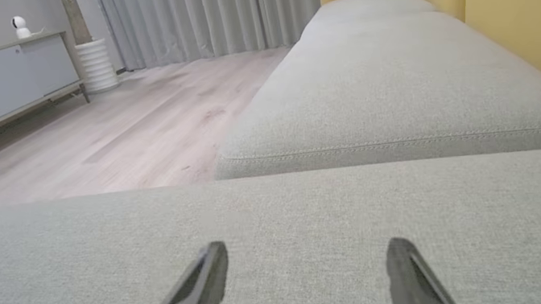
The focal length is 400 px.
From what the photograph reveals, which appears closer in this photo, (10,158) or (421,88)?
(421,88)

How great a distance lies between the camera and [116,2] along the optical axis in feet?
12.591

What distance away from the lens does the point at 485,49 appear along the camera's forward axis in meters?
0.778

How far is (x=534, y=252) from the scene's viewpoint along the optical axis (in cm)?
21.7

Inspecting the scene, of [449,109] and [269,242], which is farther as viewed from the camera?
[449,109]

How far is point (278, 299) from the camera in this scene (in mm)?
222

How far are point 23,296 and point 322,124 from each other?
423mm

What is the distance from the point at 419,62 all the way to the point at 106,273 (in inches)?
25.31

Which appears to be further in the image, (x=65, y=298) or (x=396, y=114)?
(x=396, y=114)

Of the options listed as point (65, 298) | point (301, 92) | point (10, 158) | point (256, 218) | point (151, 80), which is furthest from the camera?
point (151, 80)

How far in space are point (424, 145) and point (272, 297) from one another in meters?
0.372

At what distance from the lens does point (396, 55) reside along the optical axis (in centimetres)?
80.8

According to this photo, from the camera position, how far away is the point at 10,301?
28.3 centimetres

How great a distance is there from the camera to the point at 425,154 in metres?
0.524

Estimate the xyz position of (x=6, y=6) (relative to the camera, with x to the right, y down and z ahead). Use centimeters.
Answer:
(-169.7, -92.9, 283.9)

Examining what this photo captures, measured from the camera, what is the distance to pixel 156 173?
151.7 centimetres

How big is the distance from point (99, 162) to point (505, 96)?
63.51 inches

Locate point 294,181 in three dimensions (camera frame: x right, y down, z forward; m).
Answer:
(0.023, 0.029, 0.387)

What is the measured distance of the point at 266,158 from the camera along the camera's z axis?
22.75 inches

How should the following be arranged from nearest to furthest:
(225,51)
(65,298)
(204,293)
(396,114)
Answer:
(204,293)
(65,298)
(396,114)
(225,51)

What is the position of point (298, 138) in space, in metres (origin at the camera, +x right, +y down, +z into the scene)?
(0.040, -0.018, 0.583)

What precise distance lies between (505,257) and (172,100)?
2.521 m
